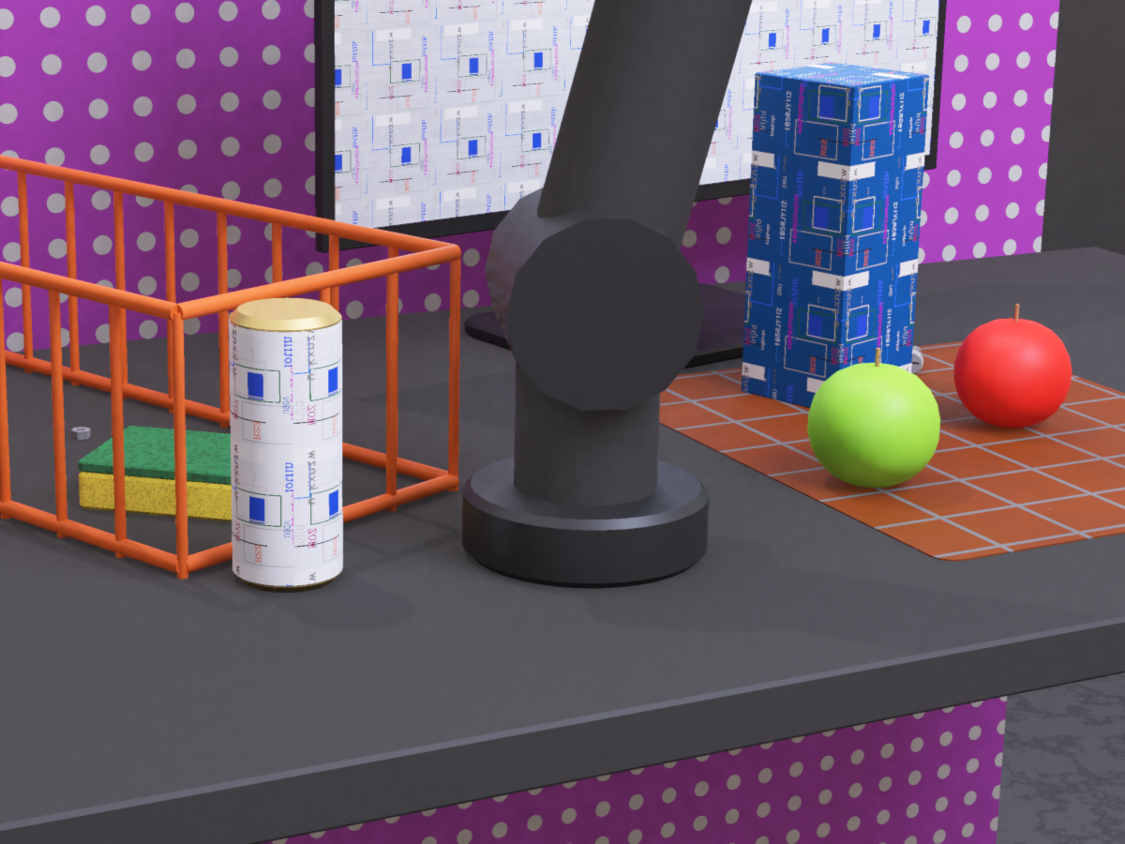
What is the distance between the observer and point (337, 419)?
3.853ft

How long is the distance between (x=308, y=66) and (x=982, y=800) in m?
0.946

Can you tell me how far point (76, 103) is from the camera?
66.13 inches

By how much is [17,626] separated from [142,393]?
38.0 cm

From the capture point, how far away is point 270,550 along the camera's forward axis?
117.4 cm

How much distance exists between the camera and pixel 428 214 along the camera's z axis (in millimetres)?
1549

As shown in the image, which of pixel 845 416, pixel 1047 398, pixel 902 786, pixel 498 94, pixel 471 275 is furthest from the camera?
pixel 902 786

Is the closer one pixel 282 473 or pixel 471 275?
pixel 282 473

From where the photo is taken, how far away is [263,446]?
1161mm

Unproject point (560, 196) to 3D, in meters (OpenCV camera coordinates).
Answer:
(-0.001, -0.108, 1.184)

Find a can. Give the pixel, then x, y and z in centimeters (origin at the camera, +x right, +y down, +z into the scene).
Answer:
[286,444], at (-12.9, 1.0, 115.9)

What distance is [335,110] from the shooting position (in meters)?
1.487

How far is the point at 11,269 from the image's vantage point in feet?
4.056

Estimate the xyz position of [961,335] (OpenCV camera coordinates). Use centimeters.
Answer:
(27.7, -6.0, 171.7)

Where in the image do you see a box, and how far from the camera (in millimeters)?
(832, 224), 1483 millimeters

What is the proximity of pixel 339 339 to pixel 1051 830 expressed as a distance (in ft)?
6.452

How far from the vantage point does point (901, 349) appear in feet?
5.069

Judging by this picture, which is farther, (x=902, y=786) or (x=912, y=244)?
(x=902, y=786)

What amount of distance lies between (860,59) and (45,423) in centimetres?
65.4
